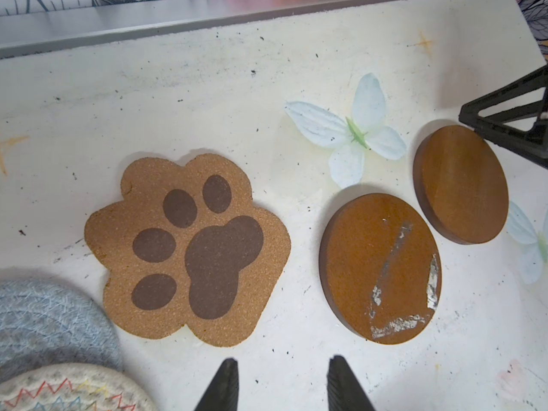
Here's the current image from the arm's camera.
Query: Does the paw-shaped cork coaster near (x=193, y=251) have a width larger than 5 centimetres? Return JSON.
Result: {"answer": true}
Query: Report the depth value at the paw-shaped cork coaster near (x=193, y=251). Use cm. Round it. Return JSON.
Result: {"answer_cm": 19}
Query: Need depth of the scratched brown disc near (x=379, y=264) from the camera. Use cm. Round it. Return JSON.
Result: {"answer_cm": 23}
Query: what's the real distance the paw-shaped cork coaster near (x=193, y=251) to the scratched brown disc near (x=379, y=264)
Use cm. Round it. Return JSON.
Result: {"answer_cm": 14}
